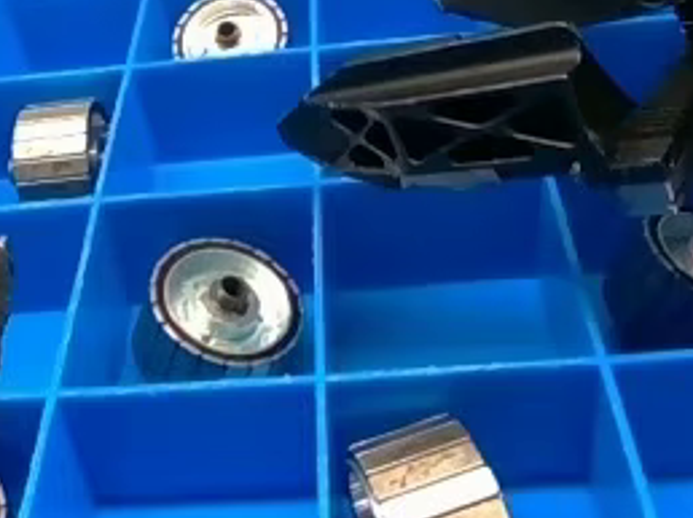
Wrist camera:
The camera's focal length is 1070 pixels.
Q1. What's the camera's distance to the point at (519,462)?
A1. 21.1 cm.

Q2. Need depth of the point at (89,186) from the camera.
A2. 26.0 cm.

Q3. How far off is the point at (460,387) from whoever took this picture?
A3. 19.7 cm.

